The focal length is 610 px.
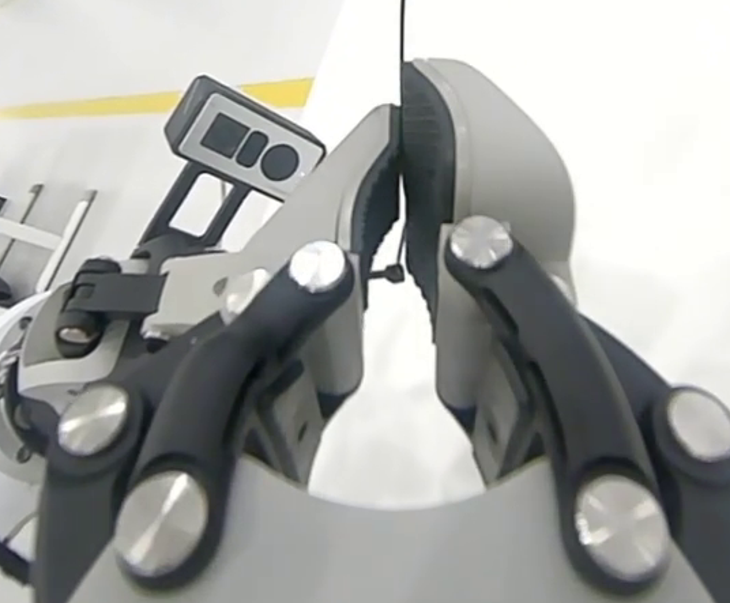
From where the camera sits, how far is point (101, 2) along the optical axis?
3.668 meters

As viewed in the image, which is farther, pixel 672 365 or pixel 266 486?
pixel 672 365

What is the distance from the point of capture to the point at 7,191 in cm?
353.0

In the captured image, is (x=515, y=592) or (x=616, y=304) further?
(x=616, y=304)

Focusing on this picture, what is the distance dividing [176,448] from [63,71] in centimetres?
429.3

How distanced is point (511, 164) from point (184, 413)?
5.8cm

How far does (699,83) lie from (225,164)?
0.888 feet

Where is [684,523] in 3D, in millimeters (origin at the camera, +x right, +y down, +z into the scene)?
(33, 21, 70)

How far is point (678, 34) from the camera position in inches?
13.18

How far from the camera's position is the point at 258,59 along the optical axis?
2142 millimetres

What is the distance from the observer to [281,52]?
2.049 meters

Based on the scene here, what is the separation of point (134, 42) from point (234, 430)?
3.522 meters

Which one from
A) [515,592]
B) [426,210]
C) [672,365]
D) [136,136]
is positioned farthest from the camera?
[136,136]

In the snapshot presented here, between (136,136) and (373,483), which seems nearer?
(373,483)

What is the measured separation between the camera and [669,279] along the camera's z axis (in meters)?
0.317

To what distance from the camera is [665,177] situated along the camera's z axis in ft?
1.070

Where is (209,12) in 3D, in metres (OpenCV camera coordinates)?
(-0.724, -1.302, 2.553)

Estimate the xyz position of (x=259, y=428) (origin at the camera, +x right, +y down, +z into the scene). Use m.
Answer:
(-0.013, 0.013, 0.084)

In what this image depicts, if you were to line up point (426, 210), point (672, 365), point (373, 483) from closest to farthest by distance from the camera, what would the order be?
point (426, 210) < point (672, 365) < point (373, 483)

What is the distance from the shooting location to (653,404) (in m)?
0.078

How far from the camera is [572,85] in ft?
1.250

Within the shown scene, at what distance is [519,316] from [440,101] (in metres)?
0.042

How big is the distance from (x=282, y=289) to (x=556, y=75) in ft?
1.210
